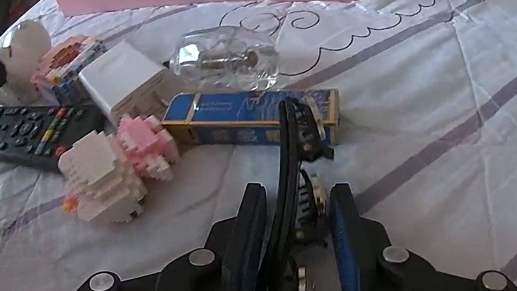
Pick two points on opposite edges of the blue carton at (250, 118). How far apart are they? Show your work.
Actual size ~ 2.3 cm
Edge pixels: (250, 92), (250, 144)
Size in pixels = 144 - 92 = 52 px
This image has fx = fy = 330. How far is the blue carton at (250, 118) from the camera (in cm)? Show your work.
Distance = focal length * actual size / size in pixels = 330 * 2.3 / 52 = 14.6 cm
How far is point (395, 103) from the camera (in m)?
0.146
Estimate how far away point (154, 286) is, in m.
0.065
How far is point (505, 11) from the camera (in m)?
0.191
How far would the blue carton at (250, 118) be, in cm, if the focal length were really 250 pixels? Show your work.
Distance = focal length * actual size / size in pixels = 250 * 2.3 / 52 = 11.1 cm
